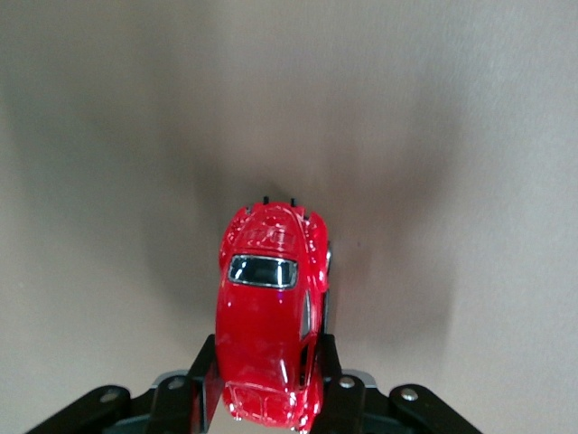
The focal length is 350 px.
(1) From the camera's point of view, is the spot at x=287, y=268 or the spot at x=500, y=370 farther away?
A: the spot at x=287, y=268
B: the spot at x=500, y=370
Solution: B
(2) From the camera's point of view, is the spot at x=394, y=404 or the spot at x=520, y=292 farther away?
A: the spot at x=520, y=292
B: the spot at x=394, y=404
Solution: A
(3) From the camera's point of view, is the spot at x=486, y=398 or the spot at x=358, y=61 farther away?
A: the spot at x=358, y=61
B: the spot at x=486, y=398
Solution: B
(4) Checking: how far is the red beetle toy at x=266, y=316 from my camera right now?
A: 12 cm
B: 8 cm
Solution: A
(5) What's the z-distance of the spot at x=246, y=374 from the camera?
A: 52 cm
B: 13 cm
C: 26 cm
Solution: B
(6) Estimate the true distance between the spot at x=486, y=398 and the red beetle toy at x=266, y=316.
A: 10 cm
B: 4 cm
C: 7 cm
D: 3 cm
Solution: A
